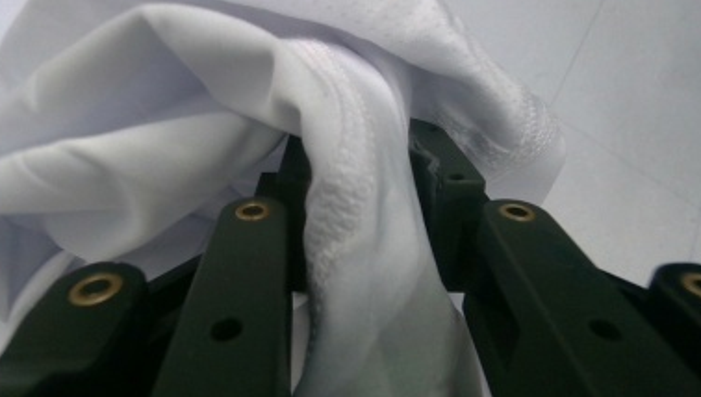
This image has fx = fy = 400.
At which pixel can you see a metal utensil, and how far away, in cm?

I don't see the metal utensil anywhere in the frame.

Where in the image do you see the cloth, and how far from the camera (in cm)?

(351, 210), 7.8 centimetres

